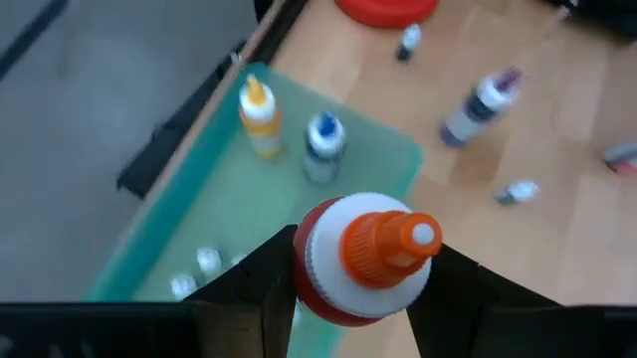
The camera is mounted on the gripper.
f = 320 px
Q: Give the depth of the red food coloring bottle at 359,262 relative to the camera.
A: 3 inches
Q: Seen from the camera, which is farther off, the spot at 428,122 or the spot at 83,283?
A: The spot at 83,283
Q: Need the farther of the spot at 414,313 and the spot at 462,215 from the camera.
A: The spot at 462,215
